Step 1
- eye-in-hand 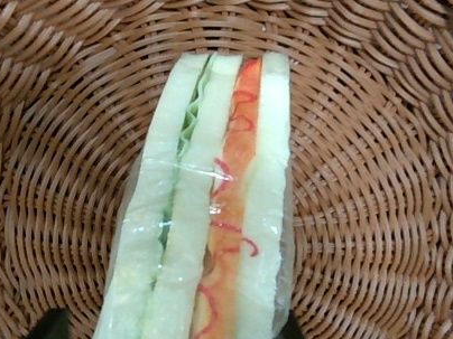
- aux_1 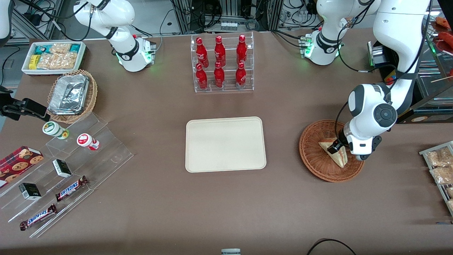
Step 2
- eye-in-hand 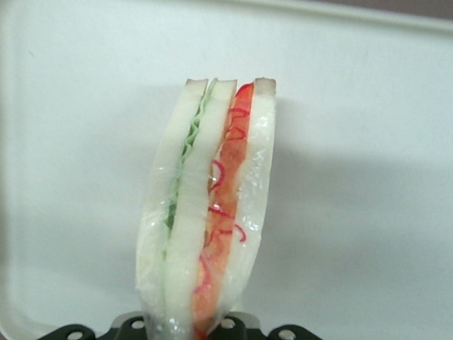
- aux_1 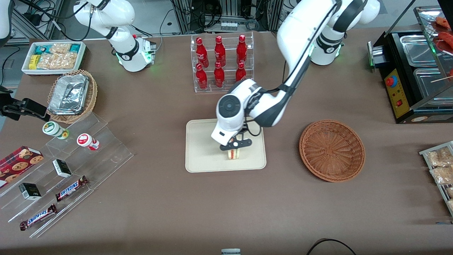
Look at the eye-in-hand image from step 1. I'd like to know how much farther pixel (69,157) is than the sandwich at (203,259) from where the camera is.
0.078 m.

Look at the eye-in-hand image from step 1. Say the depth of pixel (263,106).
0.161 m.

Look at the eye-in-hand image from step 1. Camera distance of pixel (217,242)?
0.130 m.

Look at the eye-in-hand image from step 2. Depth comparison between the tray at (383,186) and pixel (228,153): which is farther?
The tray at (383,186).

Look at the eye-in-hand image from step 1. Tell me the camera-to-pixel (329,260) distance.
0.218 m.

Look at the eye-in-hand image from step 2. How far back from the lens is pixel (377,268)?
0.250 m.

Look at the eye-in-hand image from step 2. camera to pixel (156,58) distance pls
0.222 m.

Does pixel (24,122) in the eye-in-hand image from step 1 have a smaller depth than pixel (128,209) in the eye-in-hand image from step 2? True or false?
True.

